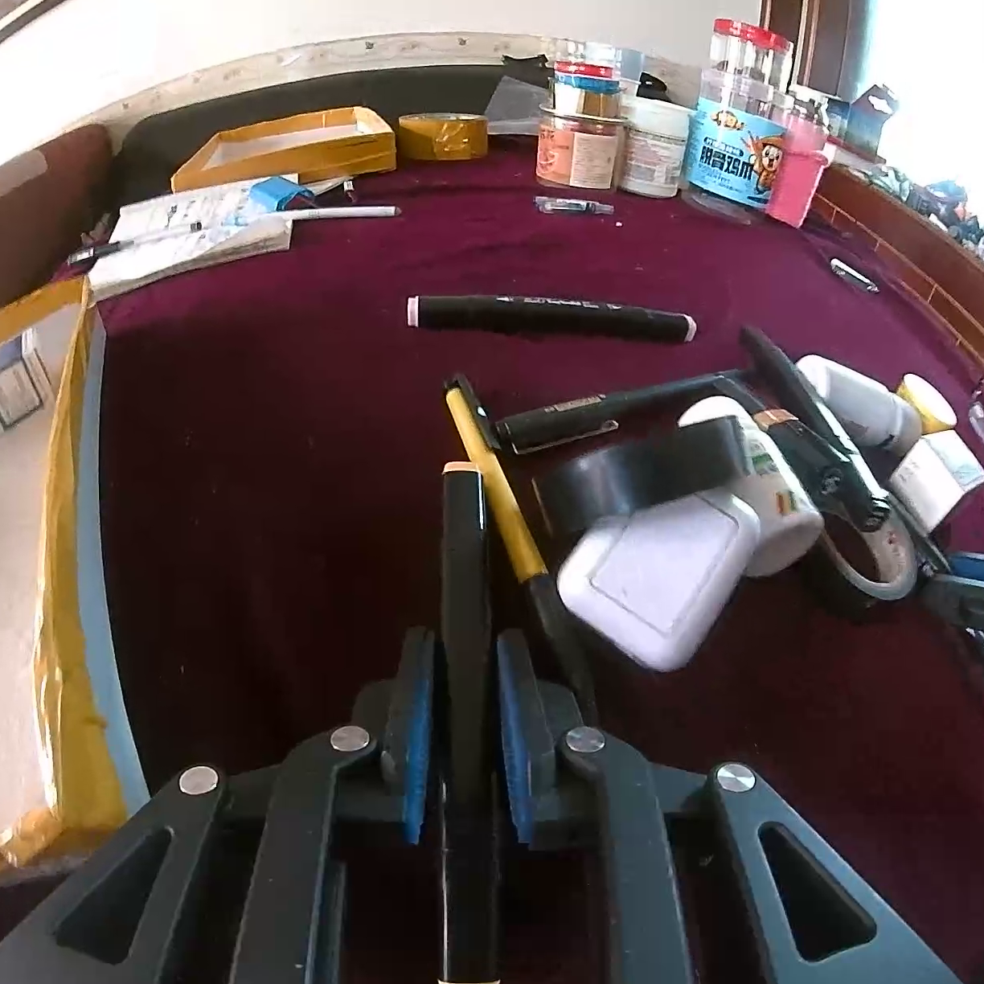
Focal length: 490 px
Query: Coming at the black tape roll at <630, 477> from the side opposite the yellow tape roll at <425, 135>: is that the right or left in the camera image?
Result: right
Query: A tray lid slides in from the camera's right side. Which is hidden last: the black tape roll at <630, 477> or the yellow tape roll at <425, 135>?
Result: the yellow tape roll
